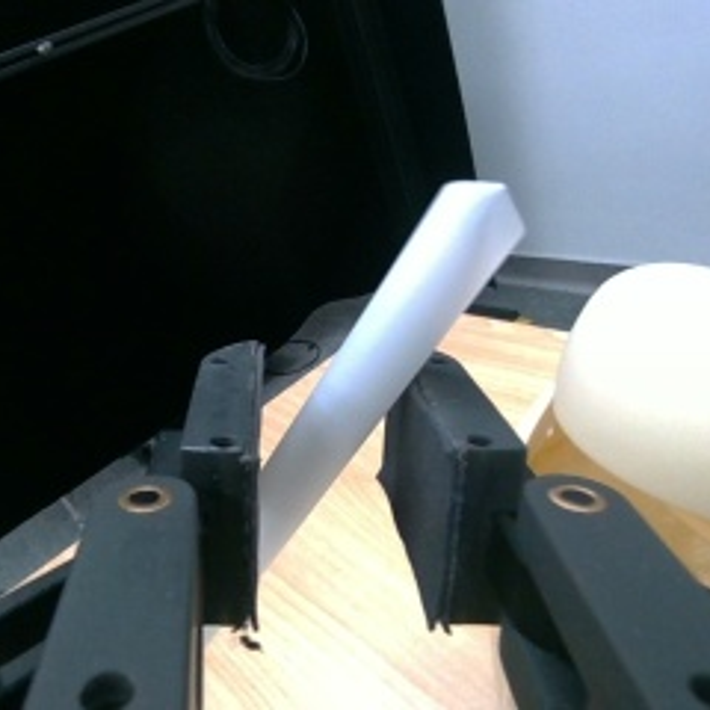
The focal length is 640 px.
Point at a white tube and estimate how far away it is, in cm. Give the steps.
Pixel: (468, 229)
Edges: (341, 348), (402, 391)
Apparent span = sqrt((402 - 341)**2 + (391 - 348)**2) = 75 px
Actual span ~ 1.0 cm
Distance from the camera = focal length * actual span / apparent span = 640 * 1.0 / 75 = 8.5 cm
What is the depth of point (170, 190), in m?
1.45
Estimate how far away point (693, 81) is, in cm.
129.6
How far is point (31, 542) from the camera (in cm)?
153.3
